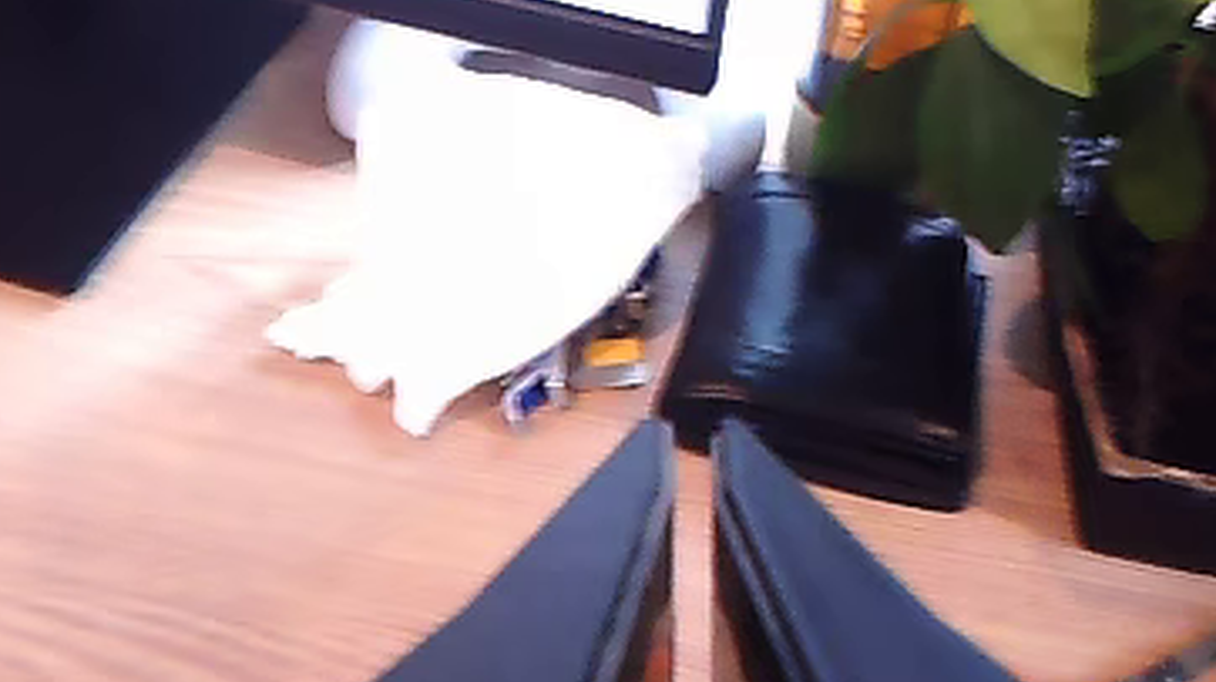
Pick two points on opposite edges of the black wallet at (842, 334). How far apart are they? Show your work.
Physical span ≈ 8.8 cm
Edge pixels: (695, 296), (974, 369)
Apparent span = √((974 − 695)² + (369 − 296)²) = 288 px
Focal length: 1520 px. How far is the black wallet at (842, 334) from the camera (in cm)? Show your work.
Depth = focal length × physical span ÷ apparent span = 1520 × 8.8 ÷ 288 = 46.4 cm
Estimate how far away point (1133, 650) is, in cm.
41.9
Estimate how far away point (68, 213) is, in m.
0.506
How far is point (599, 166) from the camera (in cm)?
47.1
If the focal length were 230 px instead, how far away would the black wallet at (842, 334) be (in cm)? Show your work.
Depth = focal length × physical span ÷ apparent span = 230 × 8.8 ÷ 288 = 7.0 cm
